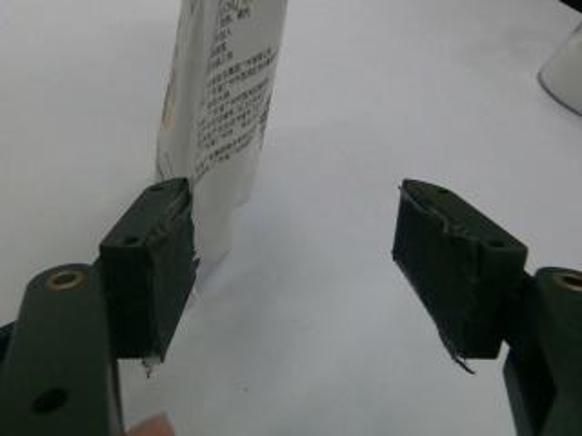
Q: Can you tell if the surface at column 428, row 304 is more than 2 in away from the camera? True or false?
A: true
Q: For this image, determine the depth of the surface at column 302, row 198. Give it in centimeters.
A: around 19.3 cm
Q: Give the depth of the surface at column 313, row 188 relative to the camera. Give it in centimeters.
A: around 19.9 cm
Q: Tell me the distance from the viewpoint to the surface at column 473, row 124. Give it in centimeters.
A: around 27.7 cm
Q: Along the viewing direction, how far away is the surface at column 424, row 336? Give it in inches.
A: around 6.5 in
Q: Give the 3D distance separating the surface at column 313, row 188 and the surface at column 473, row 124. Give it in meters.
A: around 0.147 m
